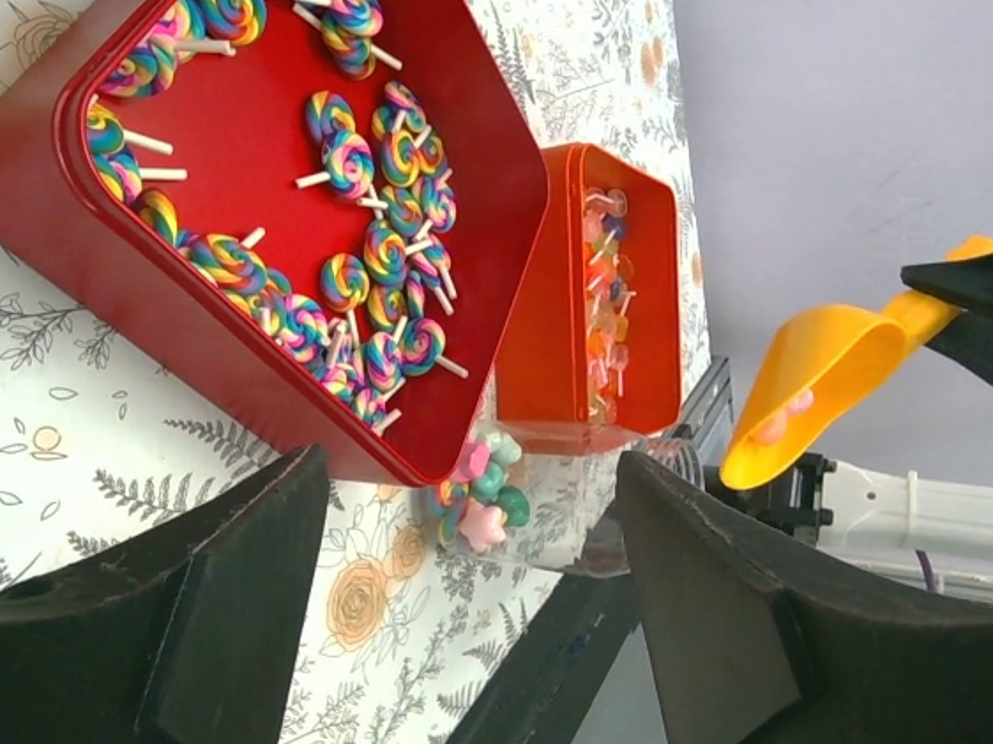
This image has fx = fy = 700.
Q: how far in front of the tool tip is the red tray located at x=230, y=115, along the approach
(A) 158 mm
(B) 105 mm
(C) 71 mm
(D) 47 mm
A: (A)
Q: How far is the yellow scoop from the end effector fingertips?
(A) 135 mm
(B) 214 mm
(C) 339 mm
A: (B)
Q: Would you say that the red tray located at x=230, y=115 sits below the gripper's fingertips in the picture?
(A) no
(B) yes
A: (A)
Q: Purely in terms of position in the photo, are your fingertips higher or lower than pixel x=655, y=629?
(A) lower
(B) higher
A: (B)
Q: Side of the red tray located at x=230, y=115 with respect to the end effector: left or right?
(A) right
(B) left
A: (B)
